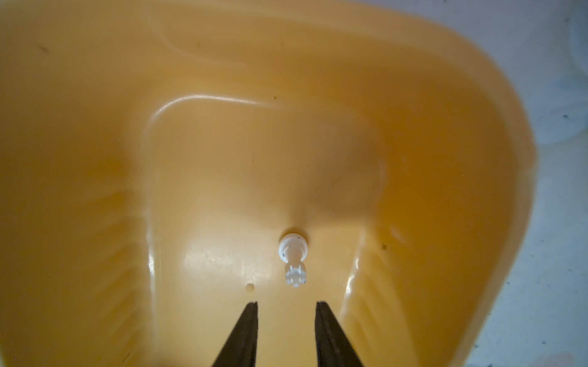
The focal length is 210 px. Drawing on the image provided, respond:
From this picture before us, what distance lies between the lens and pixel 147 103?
100 millimetres

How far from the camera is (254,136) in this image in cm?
11.1

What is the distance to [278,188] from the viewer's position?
119 millimetres

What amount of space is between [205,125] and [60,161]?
0.056 metres

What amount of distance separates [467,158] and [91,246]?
15.5 centimetres

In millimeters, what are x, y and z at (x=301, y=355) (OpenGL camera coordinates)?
(5, -119, -148)

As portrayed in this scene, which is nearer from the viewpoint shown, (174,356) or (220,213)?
(220,213)

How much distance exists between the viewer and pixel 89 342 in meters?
0.096

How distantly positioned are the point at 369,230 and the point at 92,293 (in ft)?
0.482

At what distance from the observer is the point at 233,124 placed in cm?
10.9

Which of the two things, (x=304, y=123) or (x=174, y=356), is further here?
(x=174, y=356)

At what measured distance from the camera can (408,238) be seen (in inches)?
3.93

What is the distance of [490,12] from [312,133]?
98 mm

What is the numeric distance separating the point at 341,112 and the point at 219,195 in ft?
0.255

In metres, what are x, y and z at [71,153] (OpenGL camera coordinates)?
(-0.085, 0.011, -0.077)

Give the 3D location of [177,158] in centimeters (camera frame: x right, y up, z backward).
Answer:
(-6.3, 1.2, -11.2)

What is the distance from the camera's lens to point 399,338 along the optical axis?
96 mm

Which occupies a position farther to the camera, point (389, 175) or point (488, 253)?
point (389, 175)

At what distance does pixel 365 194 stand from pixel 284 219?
0.048 metres

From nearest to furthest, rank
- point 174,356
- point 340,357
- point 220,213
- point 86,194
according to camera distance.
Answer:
point 340,357, point 86,194, point 220,213, point 174,356

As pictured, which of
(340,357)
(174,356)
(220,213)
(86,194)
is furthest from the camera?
(174,356)

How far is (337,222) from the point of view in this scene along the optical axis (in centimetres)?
12.5

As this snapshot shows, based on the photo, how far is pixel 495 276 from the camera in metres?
0.064
